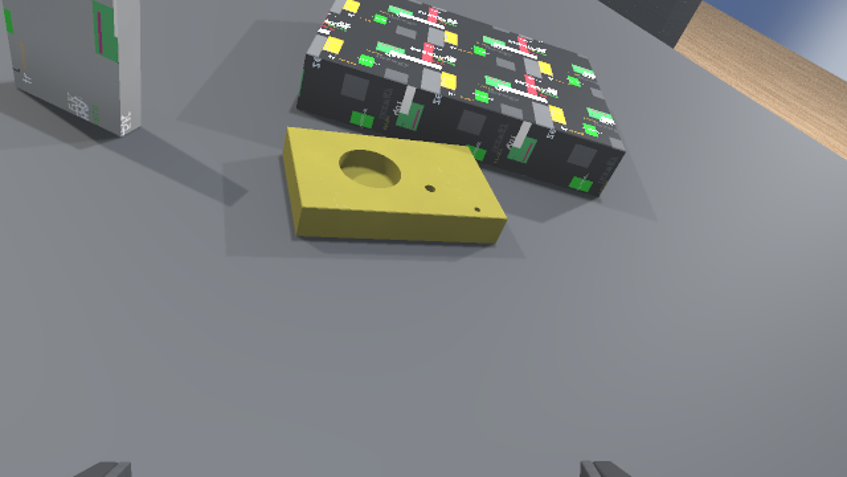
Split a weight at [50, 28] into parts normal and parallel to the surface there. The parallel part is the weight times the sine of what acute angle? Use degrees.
90
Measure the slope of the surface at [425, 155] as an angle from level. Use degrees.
0
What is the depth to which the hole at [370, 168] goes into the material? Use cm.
1.3
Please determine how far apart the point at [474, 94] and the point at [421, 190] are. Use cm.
11.5
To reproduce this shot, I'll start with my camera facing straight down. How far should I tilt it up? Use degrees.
52
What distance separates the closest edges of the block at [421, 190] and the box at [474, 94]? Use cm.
1.9
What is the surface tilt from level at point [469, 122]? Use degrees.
90
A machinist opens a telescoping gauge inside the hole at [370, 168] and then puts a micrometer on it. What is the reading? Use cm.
4.1
